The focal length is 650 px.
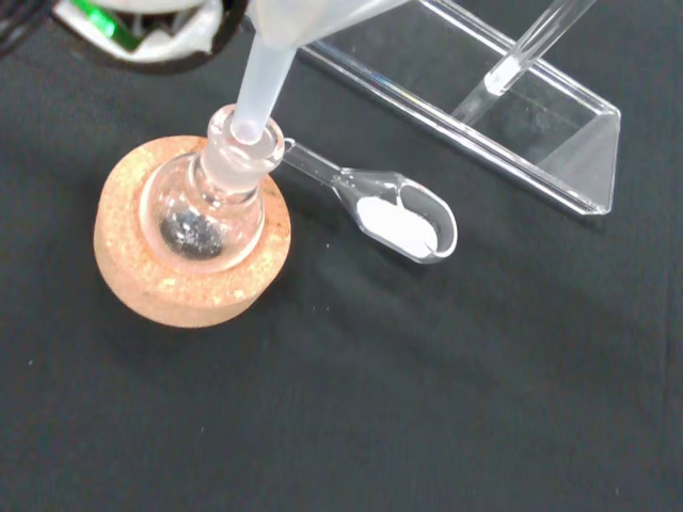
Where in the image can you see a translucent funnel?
[268,75]

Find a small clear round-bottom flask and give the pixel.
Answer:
(208, 208)

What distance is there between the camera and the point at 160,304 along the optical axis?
0.857 ft

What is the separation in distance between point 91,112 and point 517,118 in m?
0.258

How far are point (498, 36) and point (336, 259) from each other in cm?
21.8

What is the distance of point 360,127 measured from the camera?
0.368 metres

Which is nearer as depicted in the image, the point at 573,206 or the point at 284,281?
the point at 284,281

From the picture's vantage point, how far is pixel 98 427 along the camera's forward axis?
253mm

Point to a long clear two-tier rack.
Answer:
(512, 118)

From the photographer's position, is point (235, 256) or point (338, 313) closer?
point (235, 256)

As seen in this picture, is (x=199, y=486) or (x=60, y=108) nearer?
(x=199, y=486)

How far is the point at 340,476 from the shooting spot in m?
0.285

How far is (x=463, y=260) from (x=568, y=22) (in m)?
0.143

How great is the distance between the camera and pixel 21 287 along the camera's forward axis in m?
0.261

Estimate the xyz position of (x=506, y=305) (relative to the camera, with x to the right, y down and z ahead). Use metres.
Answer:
(0.090, 0.027, 0.362)

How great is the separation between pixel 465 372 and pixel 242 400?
0.388ft

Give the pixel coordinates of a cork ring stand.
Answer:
(172, 289)

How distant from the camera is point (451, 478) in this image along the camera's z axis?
0.307m

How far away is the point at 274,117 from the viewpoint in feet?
1.133

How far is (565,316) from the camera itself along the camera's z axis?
37.8 centimetres

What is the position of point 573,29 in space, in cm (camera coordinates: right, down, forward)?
(17.2, -17.2, 49.6)
